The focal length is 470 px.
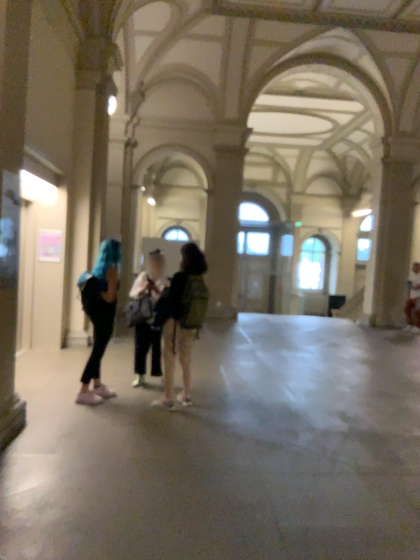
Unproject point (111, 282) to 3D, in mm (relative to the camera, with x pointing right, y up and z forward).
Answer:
(-989, -38, 4719)

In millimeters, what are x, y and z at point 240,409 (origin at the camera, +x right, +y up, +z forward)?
(298, -1313, 4762)

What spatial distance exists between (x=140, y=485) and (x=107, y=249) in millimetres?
2449

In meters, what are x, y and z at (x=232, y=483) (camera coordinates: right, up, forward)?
(0.14, -1.40, 3.23)

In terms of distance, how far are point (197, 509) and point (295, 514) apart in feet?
1.97

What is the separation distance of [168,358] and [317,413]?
159 centimetres

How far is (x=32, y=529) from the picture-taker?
8.32 feet

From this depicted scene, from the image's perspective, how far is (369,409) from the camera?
16.2ft

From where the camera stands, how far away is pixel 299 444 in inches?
156

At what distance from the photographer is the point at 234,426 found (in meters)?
4.30

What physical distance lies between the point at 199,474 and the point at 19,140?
9.28 ft

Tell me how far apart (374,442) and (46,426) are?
110 inches

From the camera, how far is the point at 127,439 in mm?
3855

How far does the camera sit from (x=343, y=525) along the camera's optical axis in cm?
279

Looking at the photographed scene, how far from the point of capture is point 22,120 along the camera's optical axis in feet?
12.0

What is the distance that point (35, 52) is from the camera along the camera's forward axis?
4.87 metres

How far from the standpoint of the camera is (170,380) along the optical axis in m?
4.85
